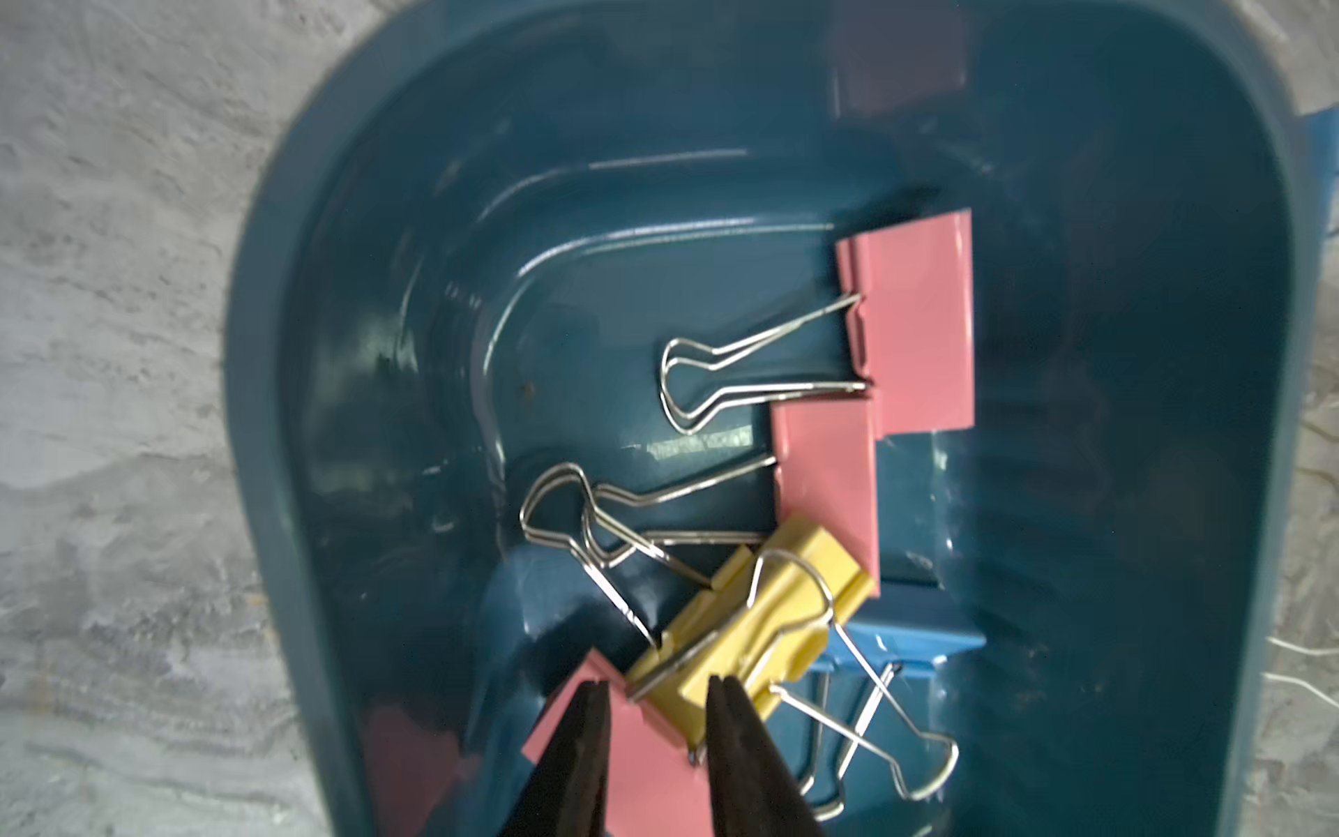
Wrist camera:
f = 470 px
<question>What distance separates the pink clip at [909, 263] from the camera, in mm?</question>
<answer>Estimated at 108mm.</answer>
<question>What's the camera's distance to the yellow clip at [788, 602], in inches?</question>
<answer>Maybe 4.5in.</answer>
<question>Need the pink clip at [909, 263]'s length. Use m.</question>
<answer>Estimated 0.047m.</answer>
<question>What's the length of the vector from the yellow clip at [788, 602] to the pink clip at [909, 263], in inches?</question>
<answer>Estimated: 3.1in.</answer>
